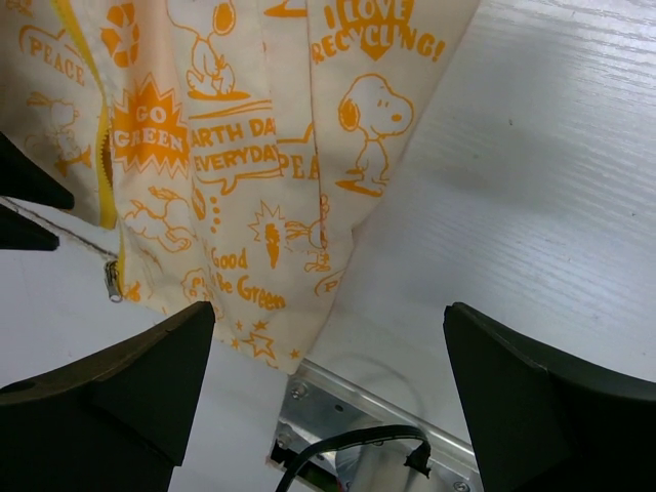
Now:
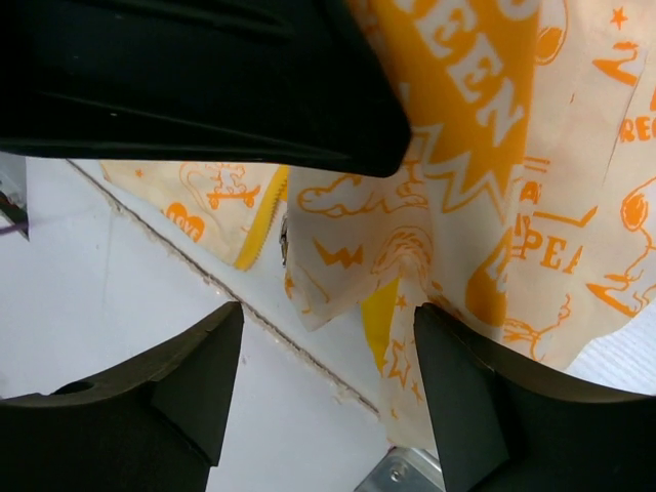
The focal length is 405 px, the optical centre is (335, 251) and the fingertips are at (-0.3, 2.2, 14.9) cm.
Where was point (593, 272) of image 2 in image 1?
[335, 171]
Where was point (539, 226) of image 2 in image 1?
[283, 149]
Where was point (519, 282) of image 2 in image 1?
[286, 194]
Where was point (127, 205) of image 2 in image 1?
[25, 207]
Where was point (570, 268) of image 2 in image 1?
[312, 174]
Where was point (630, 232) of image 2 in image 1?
[350, 132]
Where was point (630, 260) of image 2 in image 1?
[356, 155]
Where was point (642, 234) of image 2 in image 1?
[360, 131]
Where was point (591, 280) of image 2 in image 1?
[338, 178]
